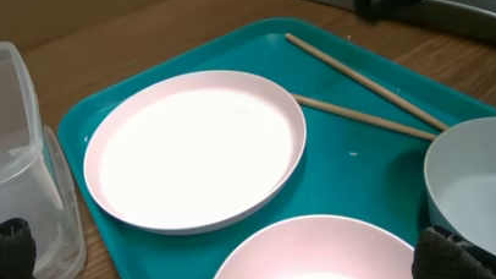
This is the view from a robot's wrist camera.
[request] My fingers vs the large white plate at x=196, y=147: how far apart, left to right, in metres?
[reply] Close to 0.026 m left.
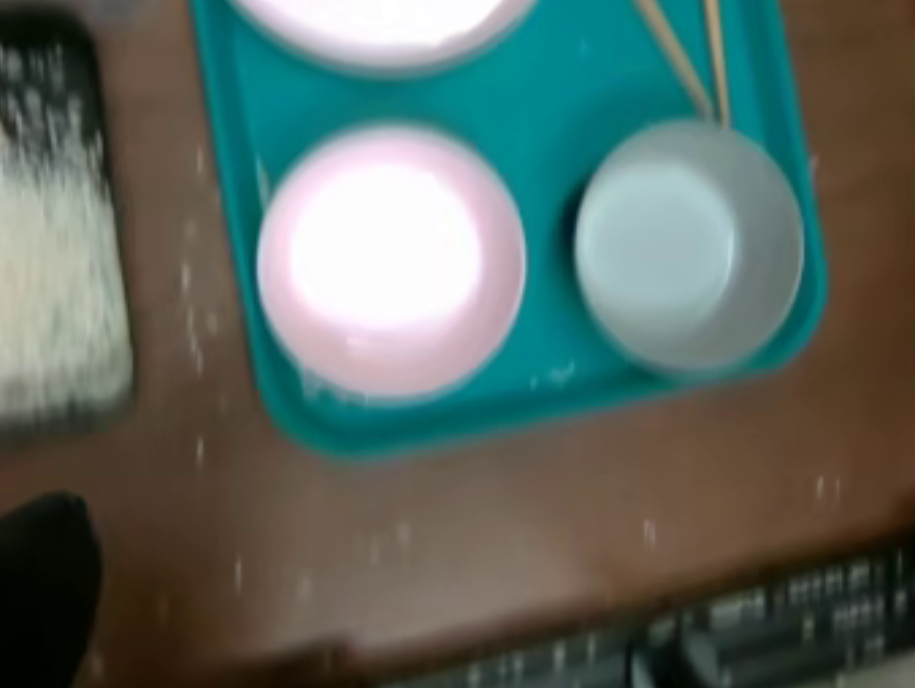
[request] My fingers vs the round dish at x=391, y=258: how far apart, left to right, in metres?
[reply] Close to 0.064 m left.
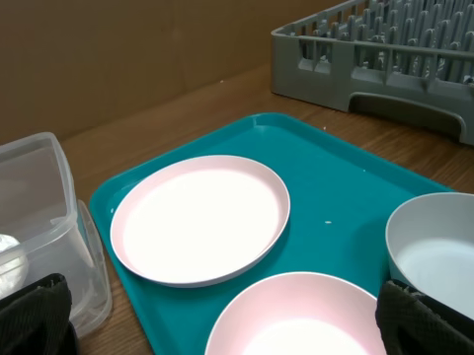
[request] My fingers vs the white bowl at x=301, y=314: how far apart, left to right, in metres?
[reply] Close to 0.055 m right.
